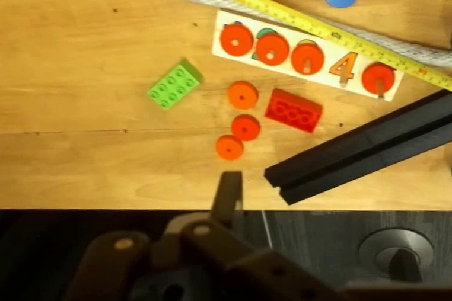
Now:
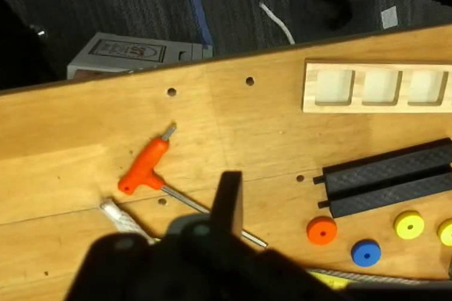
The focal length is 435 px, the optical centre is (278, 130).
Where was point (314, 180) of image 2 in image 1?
out of view
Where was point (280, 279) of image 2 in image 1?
on the gripper
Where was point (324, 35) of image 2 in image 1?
out of view
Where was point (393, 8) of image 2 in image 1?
out of view
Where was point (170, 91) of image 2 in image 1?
out of view
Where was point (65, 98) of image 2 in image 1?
out of view
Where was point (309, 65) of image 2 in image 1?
out of view
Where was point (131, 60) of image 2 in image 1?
out of view
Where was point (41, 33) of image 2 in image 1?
out of view
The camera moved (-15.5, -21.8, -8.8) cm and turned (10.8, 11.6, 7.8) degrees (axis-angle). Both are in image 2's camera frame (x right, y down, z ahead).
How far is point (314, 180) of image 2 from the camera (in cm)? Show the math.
In image 1: out of view, so can't triangulate
Depth by eye ≈ 50.5 cm
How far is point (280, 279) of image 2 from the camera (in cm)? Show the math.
In image 1: it moves with the camera, so can't triangulate
Depth by eye ≈ 8.9 cm
